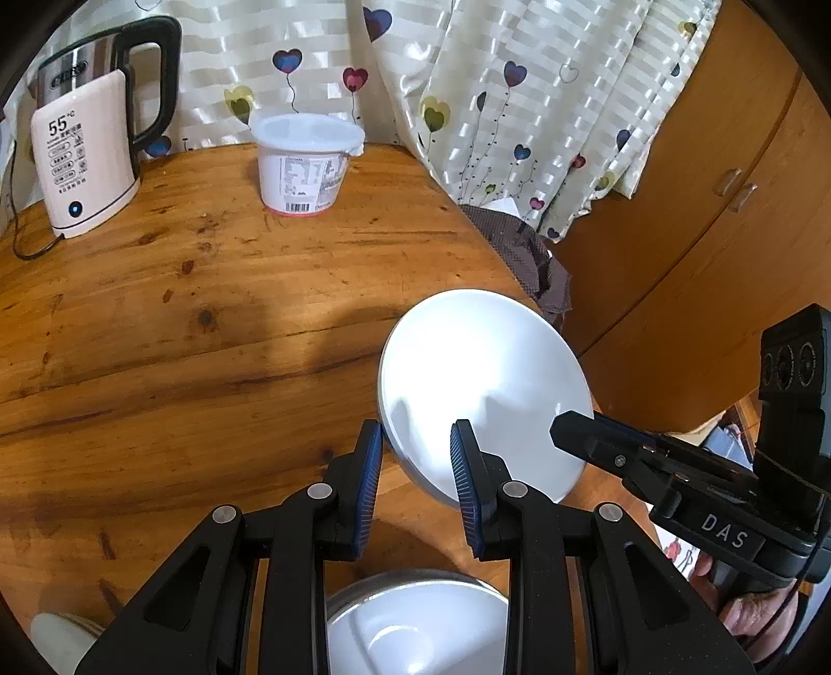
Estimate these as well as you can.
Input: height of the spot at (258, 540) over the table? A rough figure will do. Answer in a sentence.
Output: It's 11 cm up.
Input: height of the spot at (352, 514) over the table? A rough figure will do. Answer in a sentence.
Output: Its height is 11 cm.
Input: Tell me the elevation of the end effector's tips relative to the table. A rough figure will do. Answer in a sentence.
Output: The drop is 8 cm.
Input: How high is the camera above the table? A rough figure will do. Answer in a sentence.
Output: It's 20 cm up.
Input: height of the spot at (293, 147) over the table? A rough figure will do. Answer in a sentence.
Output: Its height is 8 cm.
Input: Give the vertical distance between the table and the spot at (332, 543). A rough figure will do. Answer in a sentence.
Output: Its height is 12 cm.
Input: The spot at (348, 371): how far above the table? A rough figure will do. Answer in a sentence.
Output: It's 0 cm up.
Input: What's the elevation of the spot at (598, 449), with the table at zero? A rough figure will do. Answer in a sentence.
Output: Its height is 11 cm.
